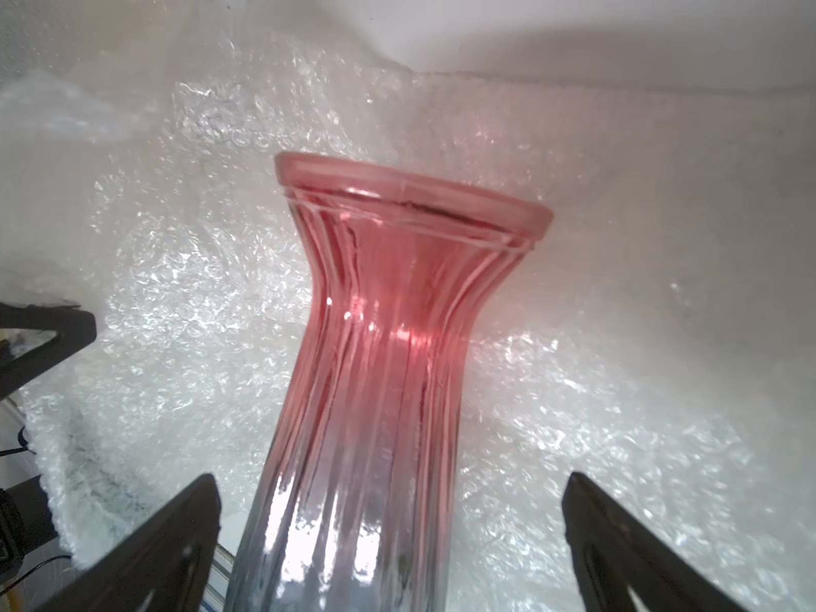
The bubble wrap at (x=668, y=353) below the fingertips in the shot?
no
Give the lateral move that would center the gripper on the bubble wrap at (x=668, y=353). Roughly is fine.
right: 11 centimeters
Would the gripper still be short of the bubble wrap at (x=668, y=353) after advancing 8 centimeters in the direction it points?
no
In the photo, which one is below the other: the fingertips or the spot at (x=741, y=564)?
the spot at (x=741, y=564)
